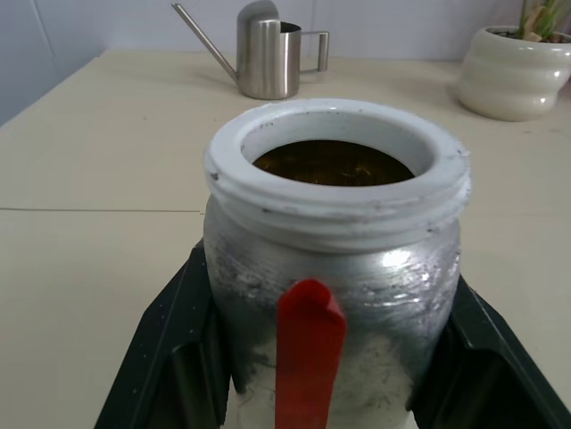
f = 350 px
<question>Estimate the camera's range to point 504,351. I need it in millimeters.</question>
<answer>From the lens, point 504,351 is about 57 millimeters away.</answer>
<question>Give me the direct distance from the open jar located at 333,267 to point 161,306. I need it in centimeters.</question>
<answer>The distance from the open jar located at 333,267 to point 161,306 is 3.4 centimeters.</answer>
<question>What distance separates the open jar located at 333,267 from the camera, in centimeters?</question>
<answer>The camera sees the open jar located at 333,267 at a depth of 5.3 centimeters.</answer>
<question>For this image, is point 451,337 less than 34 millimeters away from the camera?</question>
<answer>No</answer>
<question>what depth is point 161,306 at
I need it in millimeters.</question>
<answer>Along the camera's viewing axis, point 161,306 is 65 millimeters out.</answer>
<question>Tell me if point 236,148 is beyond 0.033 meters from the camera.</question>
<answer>Yes</answer>
